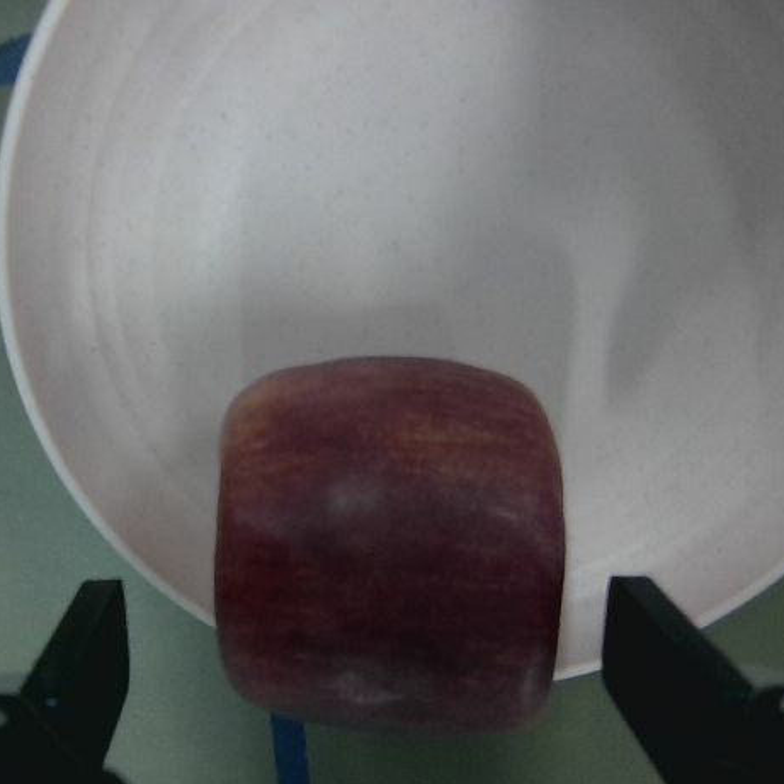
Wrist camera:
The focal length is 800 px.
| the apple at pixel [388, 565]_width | 0.058 m |
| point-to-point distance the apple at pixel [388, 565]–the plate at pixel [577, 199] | 0.098 m |
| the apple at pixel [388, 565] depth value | 0.129 m |
